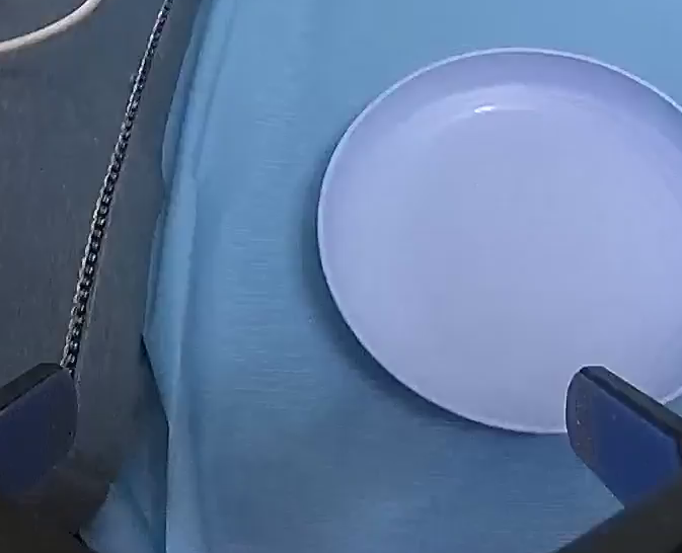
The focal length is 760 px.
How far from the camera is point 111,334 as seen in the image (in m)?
0.294

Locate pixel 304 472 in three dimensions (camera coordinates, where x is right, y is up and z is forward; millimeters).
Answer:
(-14, -79, 298)

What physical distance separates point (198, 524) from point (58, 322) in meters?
0.094

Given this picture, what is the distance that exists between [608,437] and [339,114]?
0.927 feet

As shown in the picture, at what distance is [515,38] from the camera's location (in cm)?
39.9

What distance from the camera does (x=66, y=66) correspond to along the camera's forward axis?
28.2 cm

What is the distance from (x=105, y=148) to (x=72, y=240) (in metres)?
0.052

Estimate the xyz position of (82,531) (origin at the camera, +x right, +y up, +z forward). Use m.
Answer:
(-0.103, -0.105, 0.281)

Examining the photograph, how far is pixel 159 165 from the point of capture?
350mm

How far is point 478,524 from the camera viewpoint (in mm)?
285

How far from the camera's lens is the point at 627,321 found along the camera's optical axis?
31.1 centimetres

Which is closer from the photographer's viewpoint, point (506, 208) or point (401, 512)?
point (401, 512)

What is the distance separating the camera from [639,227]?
0.331 metres

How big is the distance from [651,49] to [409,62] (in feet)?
0.460

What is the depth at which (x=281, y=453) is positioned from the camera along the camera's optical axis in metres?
0.301

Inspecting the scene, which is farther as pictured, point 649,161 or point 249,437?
point 649,161

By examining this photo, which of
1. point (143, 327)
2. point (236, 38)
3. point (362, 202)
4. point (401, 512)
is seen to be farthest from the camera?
point (236, 38)

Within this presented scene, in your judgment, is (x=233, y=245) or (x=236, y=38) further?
(x=236, y=38)

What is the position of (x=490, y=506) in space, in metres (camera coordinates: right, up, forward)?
(0.059, -0.093, 0.287)

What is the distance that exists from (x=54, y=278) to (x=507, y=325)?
186 mm

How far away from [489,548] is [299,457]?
8.5 centimetres

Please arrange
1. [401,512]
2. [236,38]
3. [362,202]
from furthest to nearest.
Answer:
[236,38]
[362,202]
[401,512]

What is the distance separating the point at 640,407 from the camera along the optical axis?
0.371ft
